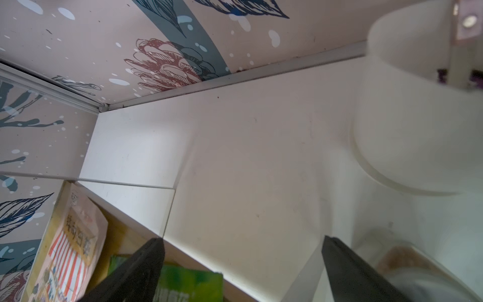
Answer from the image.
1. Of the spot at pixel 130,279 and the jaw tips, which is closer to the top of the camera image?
the jaw tips
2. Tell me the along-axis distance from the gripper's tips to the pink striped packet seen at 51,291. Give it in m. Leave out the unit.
0.024
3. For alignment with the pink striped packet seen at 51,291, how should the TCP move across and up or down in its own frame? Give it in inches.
left 7.2, down 3.8
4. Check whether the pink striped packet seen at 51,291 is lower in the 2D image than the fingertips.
yes
